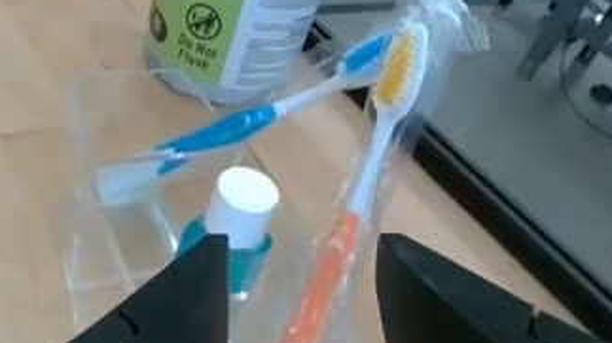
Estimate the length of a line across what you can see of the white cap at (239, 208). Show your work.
Physical span ≈ 2.1 cm
Opposite edges: (210, 197), (269, 219)
Apparent span = sqrt((269 - 210)^2 + (219 - 197)^2) = 63 px
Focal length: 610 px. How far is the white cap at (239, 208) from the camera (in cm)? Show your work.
Depth = focal length * physical span / apparent span = 610 * 2.1 / 63 = 20.3 cm
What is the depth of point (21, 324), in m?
0.256
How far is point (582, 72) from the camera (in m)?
2.863
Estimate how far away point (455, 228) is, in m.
0.382
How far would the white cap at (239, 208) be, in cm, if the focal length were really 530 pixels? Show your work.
Depth = focal length * physical span / apparent span = 530 * 2.1 / 63 = 17.7 cm
